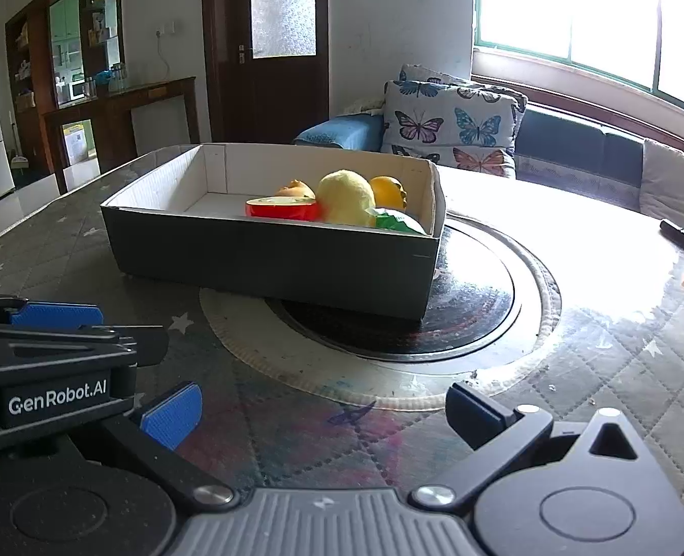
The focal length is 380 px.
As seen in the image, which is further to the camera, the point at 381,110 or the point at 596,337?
the point at 381,110

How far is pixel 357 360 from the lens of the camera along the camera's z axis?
23.8 cm

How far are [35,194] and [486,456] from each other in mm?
4124

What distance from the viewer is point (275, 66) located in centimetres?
211.2

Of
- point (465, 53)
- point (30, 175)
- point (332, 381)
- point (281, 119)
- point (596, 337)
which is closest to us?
point (332, 381)

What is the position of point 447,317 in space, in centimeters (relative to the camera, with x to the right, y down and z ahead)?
(8.0, 3.0, 27.9)

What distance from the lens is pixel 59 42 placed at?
2.598m

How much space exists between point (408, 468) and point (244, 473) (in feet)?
0.272

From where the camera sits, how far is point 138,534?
0.131ft

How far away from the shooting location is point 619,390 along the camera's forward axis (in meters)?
0.205

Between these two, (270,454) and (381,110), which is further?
(381,110)

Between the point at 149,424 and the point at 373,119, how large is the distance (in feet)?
5.525

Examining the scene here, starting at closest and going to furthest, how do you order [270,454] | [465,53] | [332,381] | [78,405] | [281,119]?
1. [78,405]
2. [270,454]
3. [332,381]
4. [465,53]
5. [281,119]

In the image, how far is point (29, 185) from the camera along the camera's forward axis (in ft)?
9.334

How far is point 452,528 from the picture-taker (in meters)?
0.047

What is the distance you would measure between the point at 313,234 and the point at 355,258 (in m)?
0.032

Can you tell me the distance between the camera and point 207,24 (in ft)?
6.243

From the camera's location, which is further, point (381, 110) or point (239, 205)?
point (381, 110)

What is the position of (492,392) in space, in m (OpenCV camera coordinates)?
(0.094, 0.069, 0.213)

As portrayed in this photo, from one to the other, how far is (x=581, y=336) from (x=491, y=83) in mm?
2187

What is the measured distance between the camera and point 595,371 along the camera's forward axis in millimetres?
223

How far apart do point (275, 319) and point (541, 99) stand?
2199 mm

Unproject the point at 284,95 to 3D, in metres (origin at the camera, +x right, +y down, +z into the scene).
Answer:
(-0.354, -1.163, 2.179)
